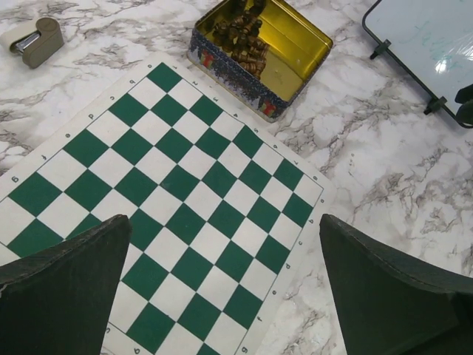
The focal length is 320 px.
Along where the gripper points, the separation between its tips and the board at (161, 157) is 7.9 in.
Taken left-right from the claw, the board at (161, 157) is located 3.5 in left.
